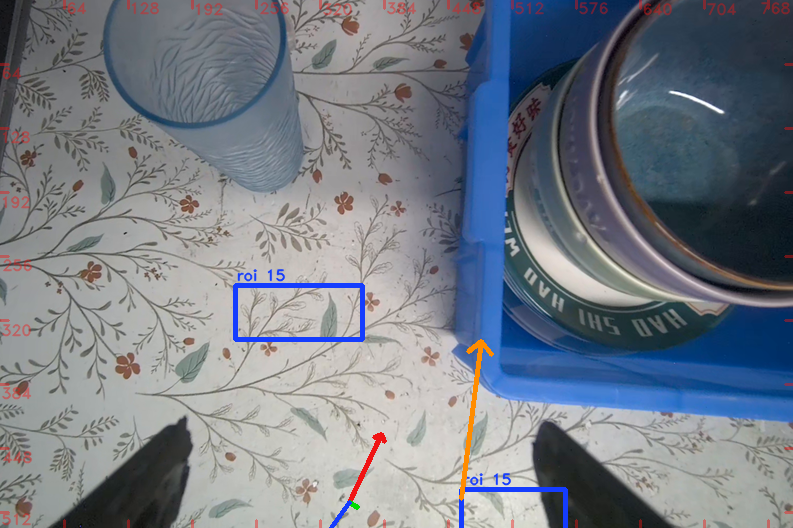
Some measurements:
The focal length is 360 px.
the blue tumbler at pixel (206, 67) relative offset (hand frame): 9.4 cm left, 7.9 cm up and 19.2 cm forward
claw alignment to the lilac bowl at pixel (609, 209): 11.8 cm right and 2.6 cm up
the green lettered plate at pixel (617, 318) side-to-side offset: 18.4 cm right
